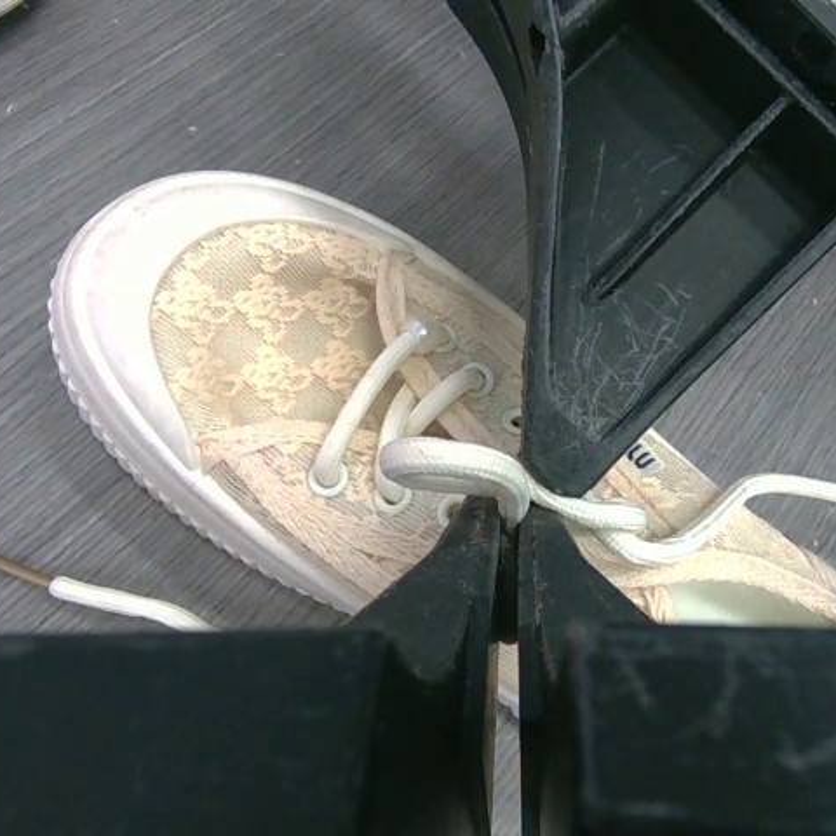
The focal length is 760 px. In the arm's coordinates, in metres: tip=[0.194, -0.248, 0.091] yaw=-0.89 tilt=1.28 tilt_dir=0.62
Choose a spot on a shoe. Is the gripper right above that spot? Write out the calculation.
Shoe: pixel (276, 338)
Where the gripper would land: (505, 512)
Error right in the picture ≈ -0.052 m
Error up in the picture ≈ 0.053 m
Picture right, in the arm's axes = (cos(yaw), sin(yaw)) = (cos(-0.89), sin(-0.89)) = (0.629, -0.777)
Picture up, in the arm's axes = (-sin(yaw), cos(yaw)) = (0.777, 0.629)
Move = error right · picture right + error up · picture up = -0.052 · (0.629, -0.777) + 0.053 · (0.777, 0.629) = (0.008, 0.074) m
Target = tip + move = (0.194, -0.248) + (0.008, 0.074) = (0.202, -0.174) m
Length of the move = √(0.008² + 0.074²) = 0.074 m
Lined up (within 0.02 m)? 0.074 ≥ 0.02, so no
